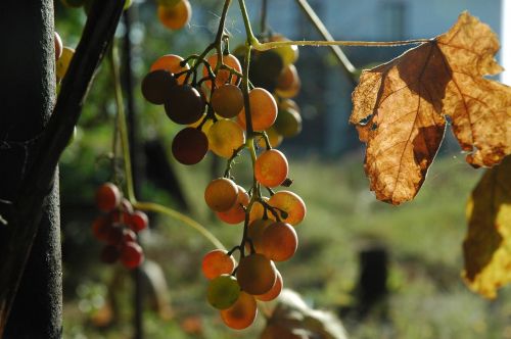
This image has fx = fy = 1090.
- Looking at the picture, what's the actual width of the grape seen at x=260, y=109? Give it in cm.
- My estimate is 1.8 centimeters.
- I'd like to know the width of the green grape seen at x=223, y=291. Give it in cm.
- Close to 1.6 centimeters.
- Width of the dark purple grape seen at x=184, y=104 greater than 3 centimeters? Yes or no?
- No.
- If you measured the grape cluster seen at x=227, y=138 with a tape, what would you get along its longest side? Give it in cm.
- Approximately 12.1 centimeters.
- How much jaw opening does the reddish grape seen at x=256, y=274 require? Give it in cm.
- Looks like 1.7 centimeters.
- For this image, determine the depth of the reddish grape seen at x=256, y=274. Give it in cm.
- The reddish grape seen at x=256, y=274 sits about 46.0 centimeters away.
